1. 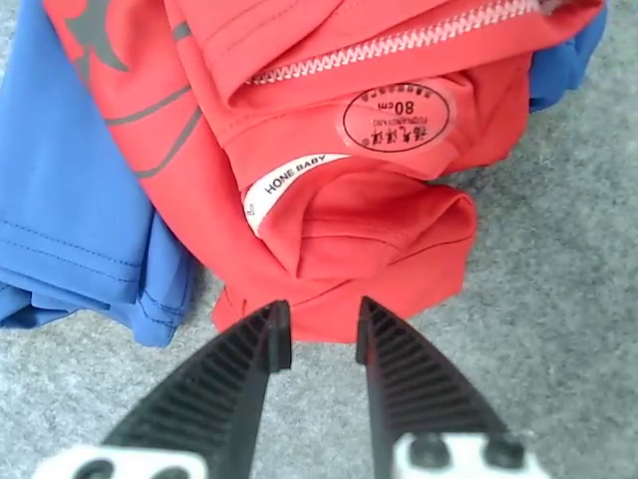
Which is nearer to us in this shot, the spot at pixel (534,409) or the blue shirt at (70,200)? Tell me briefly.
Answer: The blue shirt at (70,200), by the look of it.
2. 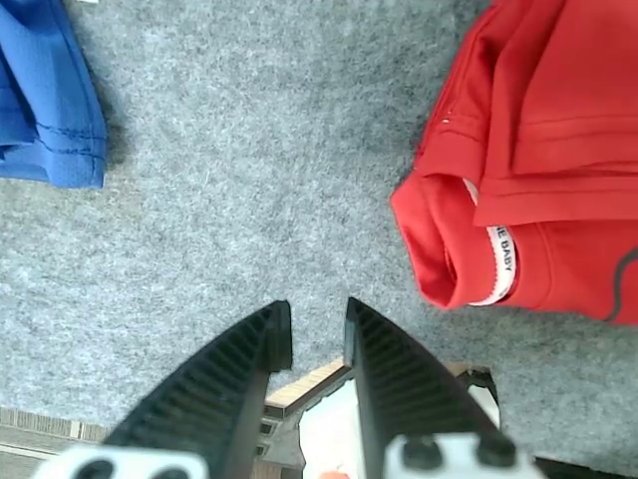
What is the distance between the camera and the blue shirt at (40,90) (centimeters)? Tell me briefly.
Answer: 11.1 cm, roughly.
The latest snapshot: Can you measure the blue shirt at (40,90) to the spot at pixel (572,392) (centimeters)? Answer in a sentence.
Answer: It comes to 24.4 cm.
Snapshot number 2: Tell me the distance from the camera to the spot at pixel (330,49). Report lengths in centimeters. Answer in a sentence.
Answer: It's about 12.7 cm away.
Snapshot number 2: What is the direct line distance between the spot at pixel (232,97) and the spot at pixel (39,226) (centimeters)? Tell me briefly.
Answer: 7.6 cm or so.
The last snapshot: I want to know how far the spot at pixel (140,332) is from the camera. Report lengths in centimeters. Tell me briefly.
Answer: Maybe 17.4 cm.
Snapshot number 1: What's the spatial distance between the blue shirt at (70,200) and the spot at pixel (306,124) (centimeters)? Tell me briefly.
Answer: About 8.5 cm, straight-line.
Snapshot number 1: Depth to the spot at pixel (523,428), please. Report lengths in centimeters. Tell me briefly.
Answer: 22.9 cm or so.
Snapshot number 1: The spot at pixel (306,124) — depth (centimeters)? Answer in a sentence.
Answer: I'd say 13.4 cm.
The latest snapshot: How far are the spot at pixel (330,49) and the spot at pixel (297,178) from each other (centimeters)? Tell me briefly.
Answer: ~4.0 cm
